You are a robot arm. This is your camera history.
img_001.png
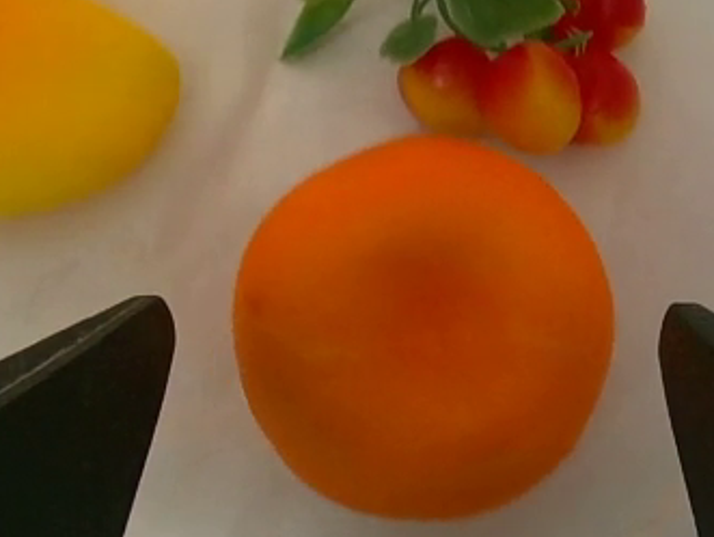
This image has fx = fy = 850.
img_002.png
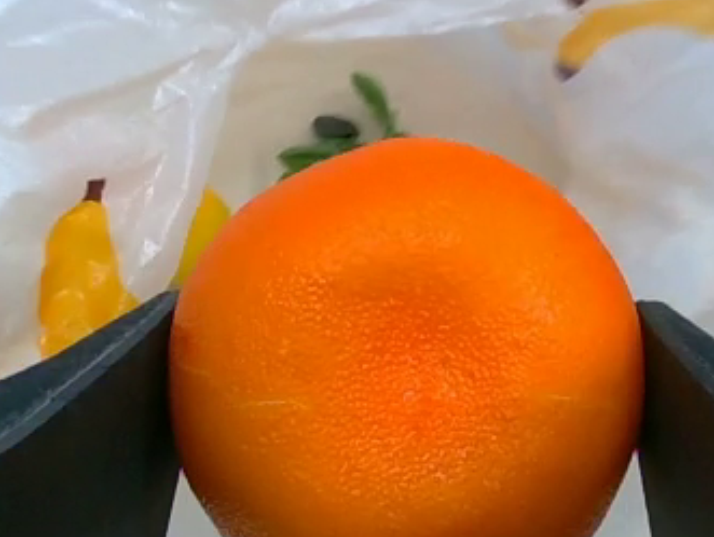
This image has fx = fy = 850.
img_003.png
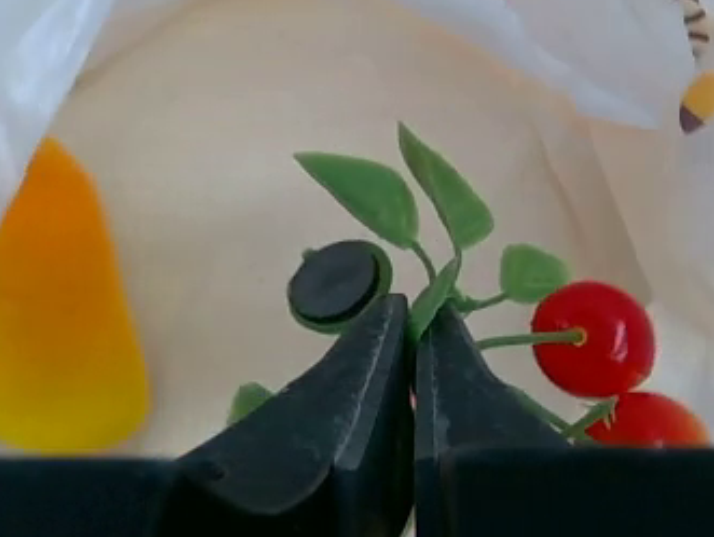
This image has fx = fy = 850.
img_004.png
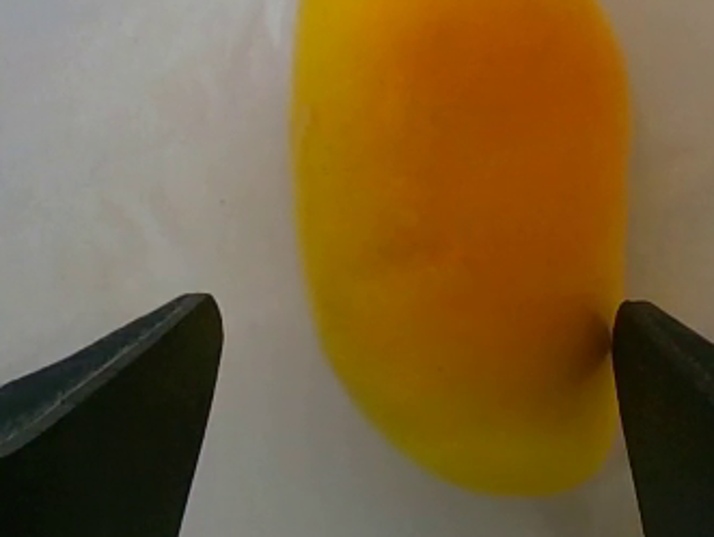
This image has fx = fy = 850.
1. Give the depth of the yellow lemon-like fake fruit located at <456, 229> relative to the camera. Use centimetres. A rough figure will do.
15
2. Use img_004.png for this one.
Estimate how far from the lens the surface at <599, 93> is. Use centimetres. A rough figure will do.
16
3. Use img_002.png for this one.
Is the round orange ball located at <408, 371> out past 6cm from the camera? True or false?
true
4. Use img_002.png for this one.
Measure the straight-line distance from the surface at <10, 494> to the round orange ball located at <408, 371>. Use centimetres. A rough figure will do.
5
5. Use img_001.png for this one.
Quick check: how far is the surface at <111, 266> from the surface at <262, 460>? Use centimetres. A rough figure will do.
6
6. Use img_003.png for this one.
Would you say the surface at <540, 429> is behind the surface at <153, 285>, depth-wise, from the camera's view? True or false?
false
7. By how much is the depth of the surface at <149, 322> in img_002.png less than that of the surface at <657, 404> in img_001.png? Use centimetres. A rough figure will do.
7
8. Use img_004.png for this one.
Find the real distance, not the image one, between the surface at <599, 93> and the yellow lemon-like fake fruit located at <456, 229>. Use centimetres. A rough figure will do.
4
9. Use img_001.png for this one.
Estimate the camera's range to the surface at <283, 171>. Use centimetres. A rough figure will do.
22
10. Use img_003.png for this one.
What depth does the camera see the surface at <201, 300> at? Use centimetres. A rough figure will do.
31
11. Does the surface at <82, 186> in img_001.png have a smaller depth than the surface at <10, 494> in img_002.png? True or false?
false
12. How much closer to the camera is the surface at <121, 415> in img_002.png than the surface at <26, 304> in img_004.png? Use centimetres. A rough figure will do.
11
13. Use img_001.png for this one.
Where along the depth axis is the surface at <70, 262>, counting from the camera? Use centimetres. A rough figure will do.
21
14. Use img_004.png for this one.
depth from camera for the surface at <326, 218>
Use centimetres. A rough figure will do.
16
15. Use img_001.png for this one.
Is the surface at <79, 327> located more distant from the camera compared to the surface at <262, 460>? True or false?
false
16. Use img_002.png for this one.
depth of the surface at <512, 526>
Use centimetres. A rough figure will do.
10
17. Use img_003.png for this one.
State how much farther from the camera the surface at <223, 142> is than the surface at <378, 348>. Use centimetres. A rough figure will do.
23
